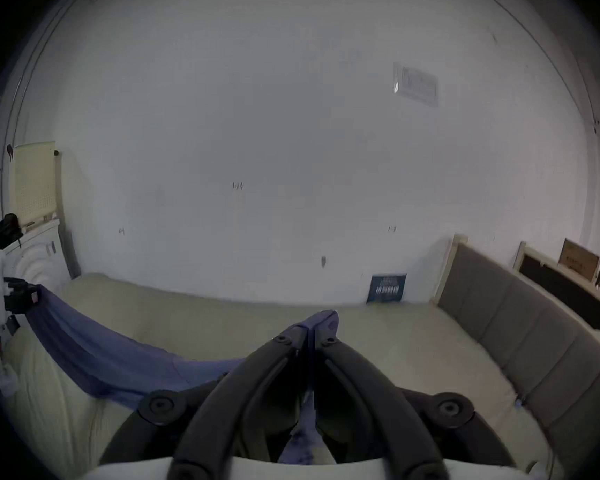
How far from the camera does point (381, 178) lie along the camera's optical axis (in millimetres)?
690

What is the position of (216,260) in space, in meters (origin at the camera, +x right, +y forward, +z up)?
(-0.344, 0.769, -0.083)

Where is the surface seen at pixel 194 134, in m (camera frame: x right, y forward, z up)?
(-0.401, 0.617, 0.394)

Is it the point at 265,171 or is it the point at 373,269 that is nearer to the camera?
the point at 265,171

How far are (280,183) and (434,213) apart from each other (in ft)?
2.183

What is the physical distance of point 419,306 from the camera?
755 mm

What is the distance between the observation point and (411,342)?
545mm

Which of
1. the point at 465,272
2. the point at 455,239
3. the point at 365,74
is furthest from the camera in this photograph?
the point at 455,239

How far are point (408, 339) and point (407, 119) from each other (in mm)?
827

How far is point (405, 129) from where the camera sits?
2.065 feet

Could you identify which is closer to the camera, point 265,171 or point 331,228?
point 265,171

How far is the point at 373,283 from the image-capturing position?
0.819 metres

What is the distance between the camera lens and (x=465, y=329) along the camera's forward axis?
539 millimetres

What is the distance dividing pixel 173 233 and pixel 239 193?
345mm

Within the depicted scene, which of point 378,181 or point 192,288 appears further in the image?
point 192,288

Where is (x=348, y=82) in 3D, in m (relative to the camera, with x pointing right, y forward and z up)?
(0.172, 0.574, 0.588)

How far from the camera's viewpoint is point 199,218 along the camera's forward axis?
0.716 m

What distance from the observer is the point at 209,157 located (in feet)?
2.124

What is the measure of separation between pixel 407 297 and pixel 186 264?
104.3cm

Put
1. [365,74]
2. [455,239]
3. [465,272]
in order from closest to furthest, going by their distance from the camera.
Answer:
[365,74], [465,272], [455,239]

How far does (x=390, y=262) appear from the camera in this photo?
0.797 m

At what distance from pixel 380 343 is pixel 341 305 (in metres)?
0.263

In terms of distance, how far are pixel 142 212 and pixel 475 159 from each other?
5.113ft
